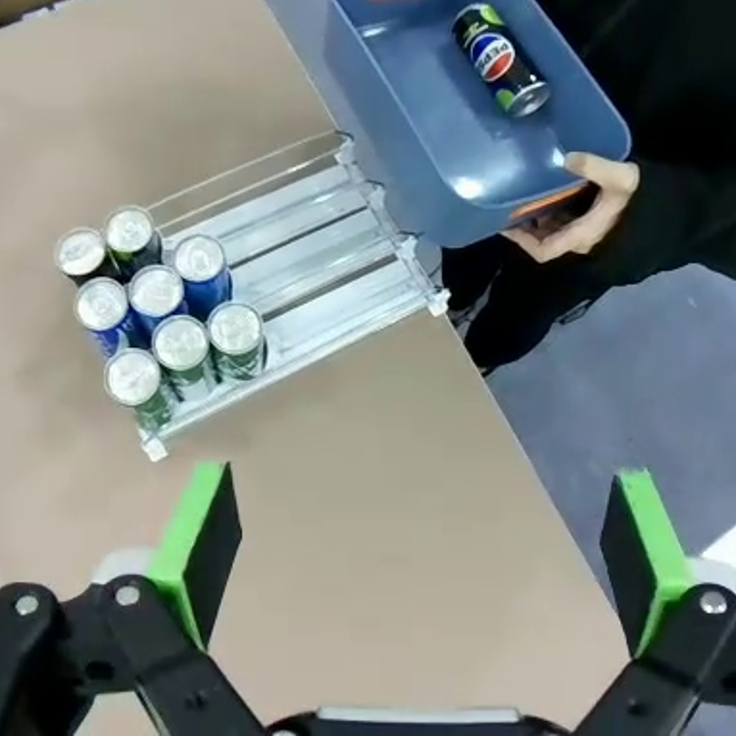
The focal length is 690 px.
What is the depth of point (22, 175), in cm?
78.0
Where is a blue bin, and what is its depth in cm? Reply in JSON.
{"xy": [473, 170], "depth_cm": 64.9}
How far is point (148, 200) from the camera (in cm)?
80.0
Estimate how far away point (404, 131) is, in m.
0.554
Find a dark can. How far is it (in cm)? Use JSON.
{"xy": [239, 333], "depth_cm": 62.0}
